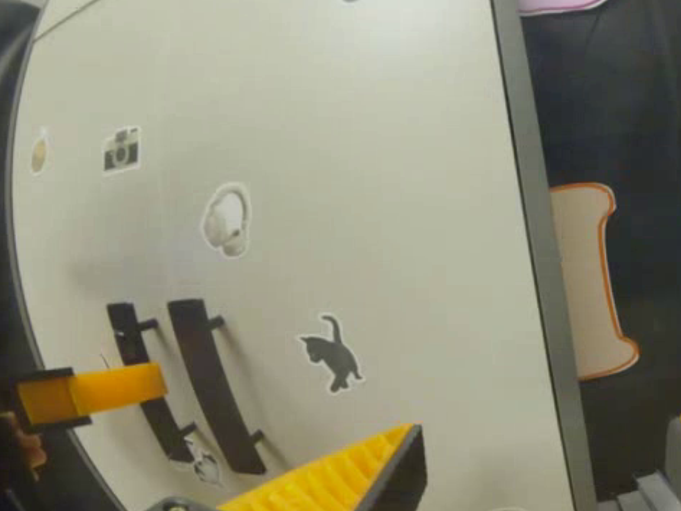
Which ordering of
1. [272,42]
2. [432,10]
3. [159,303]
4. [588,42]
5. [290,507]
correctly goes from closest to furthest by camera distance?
[290,507]
[432,10]
[272,42]
[159,303]
[588,42]

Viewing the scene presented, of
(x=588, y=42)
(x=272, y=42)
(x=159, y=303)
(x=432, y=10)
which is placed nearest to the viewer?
(x=432, y=10)

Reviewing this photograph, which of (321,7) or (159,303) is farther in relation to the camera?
(159,303)

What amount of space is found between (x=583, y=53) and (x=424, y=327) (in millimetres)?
495

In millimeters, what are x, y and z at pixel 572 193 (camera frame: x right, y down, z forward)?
(286, -89, 520)

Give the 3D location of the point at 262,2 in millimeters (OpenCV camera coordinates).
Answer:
(-81, -207, 306)

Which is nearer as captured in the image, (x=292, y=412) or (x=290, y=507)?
(x=290, y=507)

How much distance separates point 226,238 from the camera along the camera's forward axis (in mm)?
320

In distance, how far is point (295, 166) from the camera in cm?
29.9

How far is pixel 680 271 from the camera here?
485mm

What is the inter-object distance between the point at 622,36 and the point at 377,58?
44.7cm

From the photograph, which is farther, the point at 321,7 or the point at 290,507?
the point at 321,7

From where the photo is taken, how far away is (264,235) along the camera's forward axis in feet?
1.018

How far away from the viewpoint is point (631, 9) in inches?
18.58

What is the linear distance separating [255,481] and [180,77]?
347 millimetres

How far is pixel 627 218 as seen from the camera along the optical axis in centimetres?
50.6

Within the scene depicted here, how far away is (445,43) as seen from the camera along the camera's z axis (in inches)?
10.33

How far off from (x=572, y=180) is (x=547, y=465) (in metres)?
0.414

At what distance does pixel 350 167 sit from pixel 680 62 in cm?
52.3

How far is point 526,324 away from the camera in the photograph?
261 millimetres

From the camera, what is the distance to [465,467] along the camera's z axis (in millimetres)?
285

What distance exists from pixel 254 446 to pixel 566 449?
0.726ft

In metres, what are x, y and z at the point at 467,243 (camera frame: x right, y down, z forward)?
(0.075, -0.008, 0.267)
